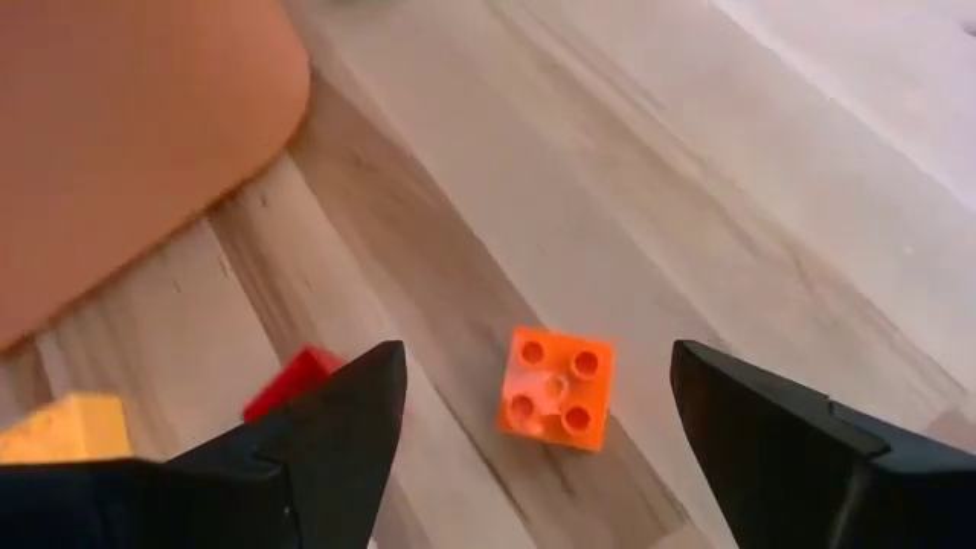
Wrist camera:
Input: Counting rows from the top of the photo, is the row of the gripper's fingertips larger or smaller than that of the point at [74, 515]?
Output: Smaller
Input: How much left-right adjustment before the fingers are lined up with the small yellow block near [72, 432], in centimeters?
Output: left 15.8
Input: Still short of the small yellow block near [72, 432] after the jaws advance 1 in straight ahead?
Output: Yes
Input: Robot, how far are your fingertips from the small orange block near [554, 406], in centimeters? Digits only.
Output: 4.2
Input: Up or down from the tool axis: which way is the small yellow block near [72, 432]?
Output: down
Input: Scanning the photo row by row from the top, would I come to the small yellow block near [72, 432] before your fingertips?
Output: No
